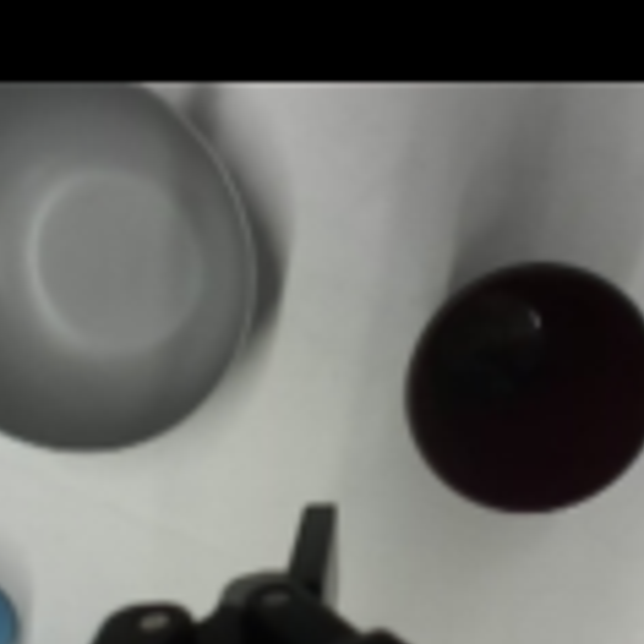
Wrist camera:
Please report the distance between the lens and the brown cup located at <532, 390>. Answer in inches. 13.4 inches
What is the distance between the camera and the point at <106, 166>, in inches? 14.7 inches
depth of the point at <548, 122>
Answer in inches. 13.6 inches
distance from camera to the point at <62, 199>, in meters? 0.379 meters
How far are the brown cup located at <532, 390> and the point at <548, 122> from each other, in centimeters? 13.6 centimeters
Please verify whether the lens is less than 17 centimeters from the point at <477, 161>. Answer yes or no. no
